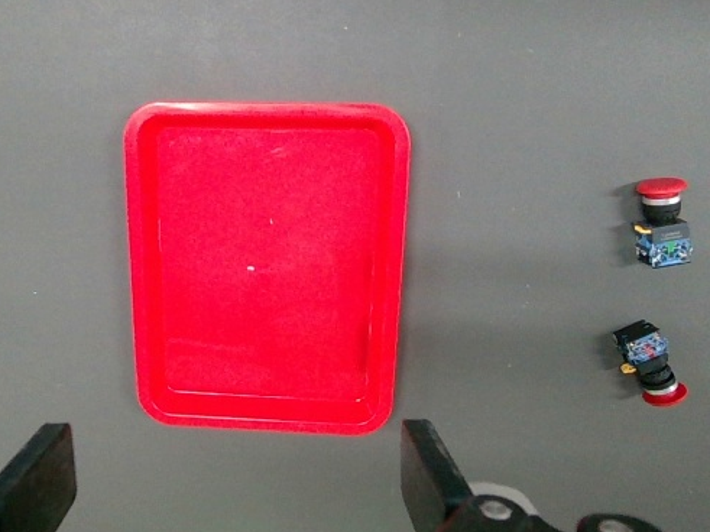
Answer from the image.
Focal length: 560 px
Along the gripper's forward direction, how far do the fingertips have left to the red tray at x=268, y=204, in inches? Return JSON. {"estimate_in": 15.8}
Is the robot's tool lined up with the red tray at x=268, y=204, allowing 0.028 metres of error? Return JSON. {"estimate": false}
